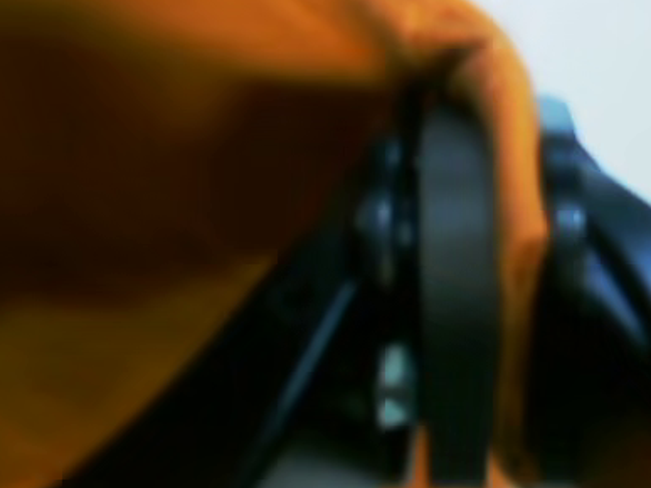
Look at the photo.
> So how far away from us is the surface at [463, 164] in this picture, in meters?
It's 0.096 meters away.
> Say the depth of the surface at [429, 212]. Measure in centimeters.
Maybe 9.2 centimeters.
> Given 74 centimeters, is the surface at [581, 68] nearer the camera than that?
Yes
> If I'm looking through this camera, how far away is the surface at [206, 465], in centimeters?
The camera is 6.8 centimeters from the surface at [206, 465].
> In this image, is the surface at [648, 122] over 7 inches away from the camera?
Yes
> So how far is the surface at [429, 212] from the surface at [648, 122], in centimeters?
Best guess: 30.6 centimeters.
